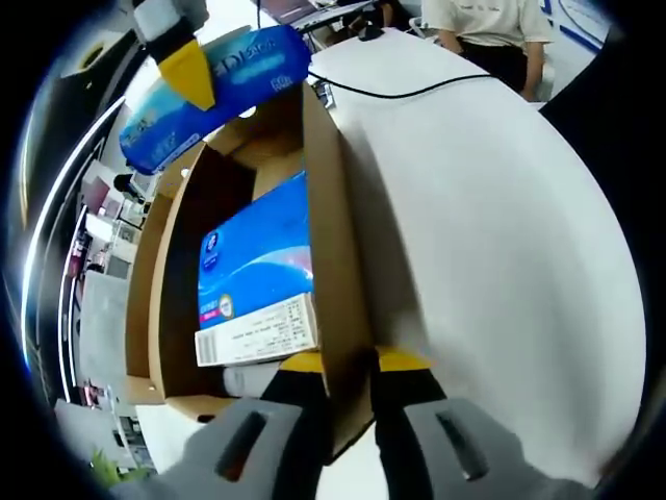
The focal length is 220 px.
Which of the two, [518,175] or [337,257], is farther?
[518,175]

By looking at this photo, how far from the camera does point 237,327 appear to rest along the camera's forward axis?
11.9 cm

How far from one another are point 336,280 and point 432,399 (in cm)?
7.2

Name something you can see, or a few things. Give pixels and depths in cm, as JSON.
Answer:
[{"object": "box", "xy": [331, 260], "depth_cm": 11.2}]

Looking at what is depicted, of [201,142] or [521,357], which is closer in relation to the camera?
[521,357]

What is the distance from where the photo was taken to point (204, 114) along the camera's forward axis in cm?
9.4

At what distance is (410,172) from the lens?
192 mm

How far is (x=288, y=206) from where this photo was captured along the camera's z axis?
145 mm

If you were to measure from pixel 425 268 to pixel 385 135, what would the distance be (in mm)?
158

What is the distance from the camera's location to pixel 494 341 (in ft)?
0.387

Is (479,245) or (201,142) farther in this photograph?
(201,142)

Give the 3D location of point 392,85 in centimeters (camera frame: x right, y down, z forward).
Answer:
(6.9, -25.5, 26.2)

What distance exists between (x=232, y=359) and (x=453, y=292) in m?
0.152

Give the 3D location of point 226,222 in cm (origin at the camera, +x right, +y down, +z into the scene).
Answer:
(-10.3, -2.6, 16.7)

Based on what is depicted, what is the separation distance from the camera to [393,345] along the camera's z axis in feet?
0.472

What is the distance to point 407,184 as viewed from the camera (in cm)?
18.8

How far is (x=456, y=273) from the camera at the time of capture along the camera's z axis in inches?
5.74

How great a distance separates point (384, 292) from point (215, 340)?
126 mm
